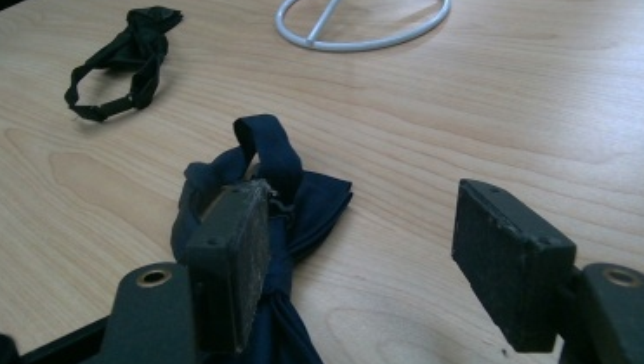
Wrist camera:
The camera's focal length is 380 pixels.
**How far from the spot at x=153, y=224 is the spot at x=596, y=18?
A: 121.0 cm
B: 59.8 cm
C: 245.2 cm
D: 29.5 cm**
D

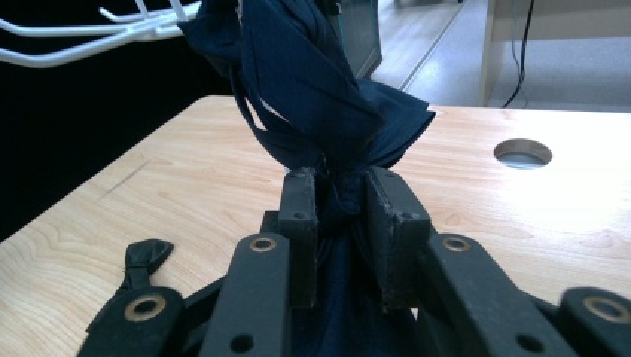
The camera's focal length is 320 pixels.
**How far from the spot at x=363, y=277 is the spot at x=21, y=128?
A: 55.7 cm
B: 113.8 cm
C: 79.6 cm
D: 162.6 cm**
B

